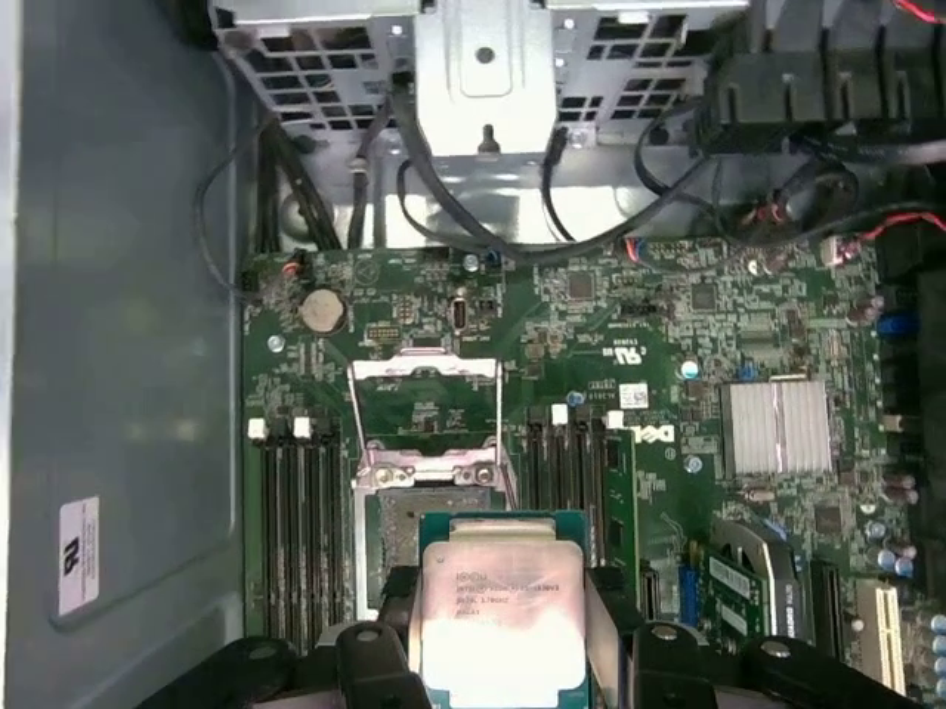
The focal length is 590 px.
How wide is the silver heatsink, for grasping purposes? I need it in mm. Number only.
46
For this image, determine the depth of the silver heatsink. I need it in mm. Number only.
263
